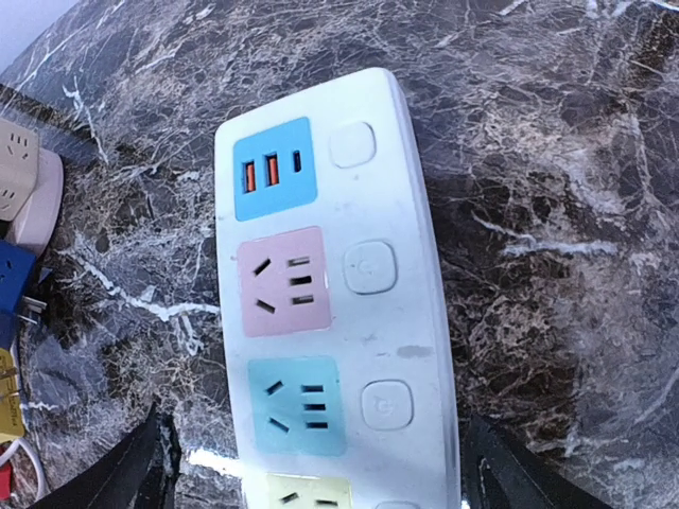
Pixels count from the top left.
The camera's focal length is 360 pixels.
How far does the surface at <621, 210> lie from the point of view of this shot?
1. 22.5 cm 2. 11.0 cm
2. 11.0 cm
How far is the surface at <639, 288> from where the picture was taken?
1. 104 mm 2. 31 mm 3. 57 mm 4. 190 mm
1. 104 mm
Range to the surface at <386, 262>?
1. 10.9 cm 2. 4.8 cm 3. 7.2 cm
1. 10.9 cm
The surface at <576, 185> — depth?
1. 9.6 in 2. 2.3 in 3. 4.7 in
3. 4.7 in
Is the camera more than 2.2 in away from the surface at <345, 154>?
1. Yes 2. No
1. Yes
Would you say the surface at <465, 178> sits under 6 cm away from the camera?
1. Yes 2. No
2. No
